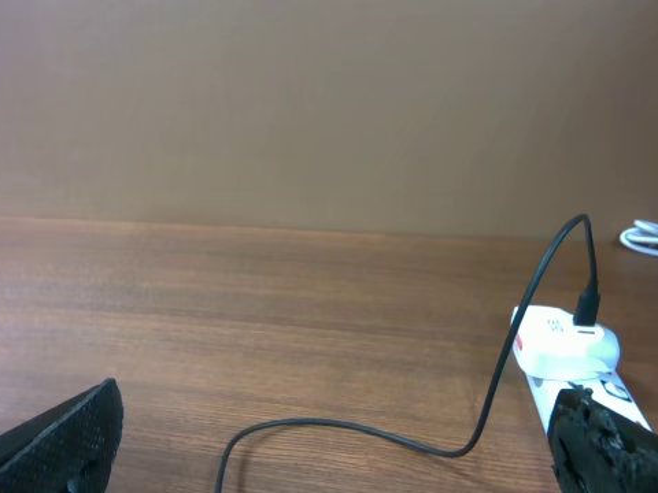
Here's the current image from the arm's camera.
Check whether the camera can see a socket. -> yep
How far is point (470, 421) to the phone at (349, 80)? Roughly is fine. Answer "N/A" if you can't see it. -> N/A
